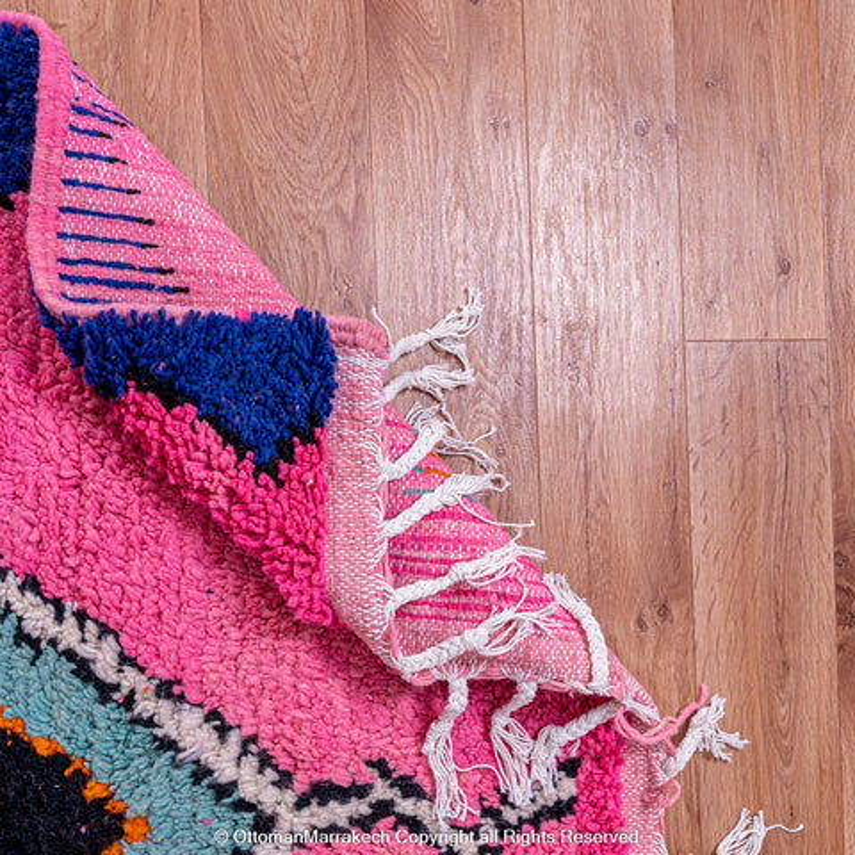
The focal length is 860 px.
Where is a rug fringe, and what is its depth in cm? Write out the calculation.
Location: (446, 756)
Edge pixels: (444, 825), (449, 677)
Apparent size = sqrt((449 - 444)^2 + (825 - 677)^2) = 148 px
True size ≈ 10.0 cm
Depth = focal length * true size / apparent size = 860 * 10.0 / 148 = 58.1 cm
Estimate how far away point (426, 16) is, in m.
0.636
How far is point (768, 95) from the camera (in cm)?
66.6
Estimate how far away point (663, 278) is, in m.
0.660
